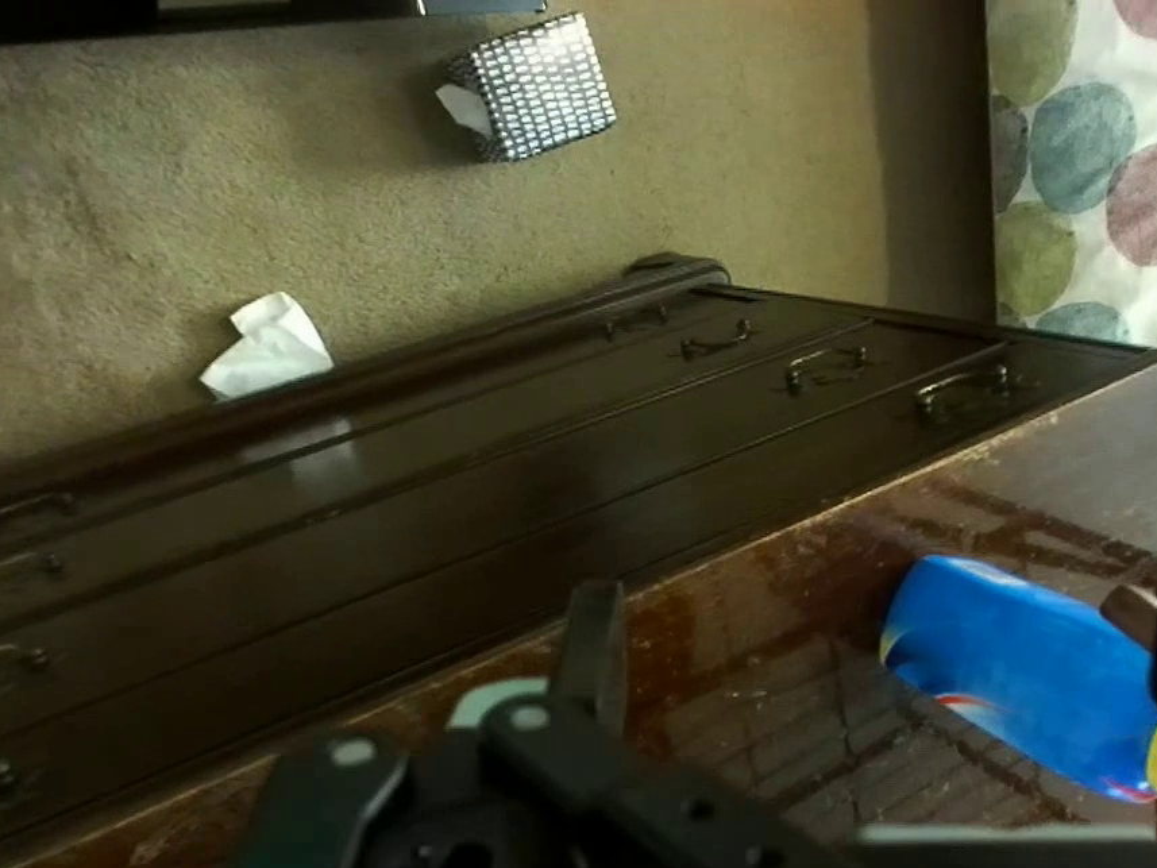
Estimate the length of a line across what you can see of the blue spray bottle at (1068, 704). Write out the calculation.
Physical span ≈ 7.1 cm
Edges: (1034, 760), (1116, 627)
Span in pixels = √((1116 − 1034)² + (760 − 627)²) = 156 px
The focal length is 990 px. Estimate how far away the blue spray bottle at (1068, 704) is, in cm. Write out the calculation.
Depth = focal length × physical span / span in pixels = 990 × 7.1 / 156 = 45.1 cm
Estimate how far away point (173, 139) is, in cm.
102.2
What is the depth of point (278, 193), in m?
1.081
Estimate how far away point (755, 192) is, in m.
1.347
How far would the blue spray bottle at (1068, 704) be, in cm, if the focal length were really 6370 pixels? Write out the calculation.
Depth = focal length × physical span / span in pixels = 6370 × 7.1 / 156 = 289.9 cm
